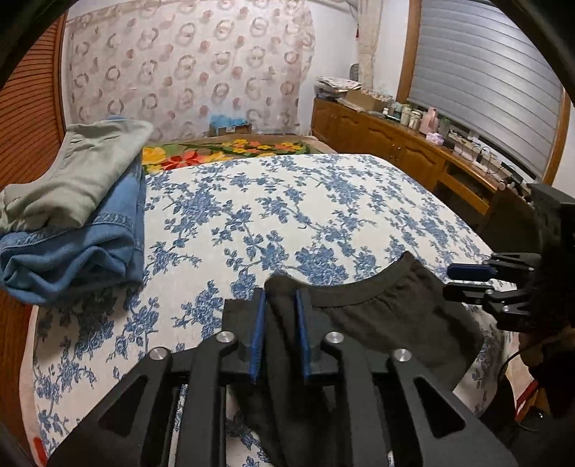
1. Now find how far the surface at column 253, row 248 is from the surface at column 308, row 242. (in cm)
approx. 6.1 cm
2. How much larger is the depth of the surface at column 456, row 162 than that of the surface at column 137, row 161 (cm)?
approx. 74.1 cm
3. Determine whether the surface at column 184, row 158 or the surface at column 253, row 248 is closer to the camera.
the surface at column 253, row 248
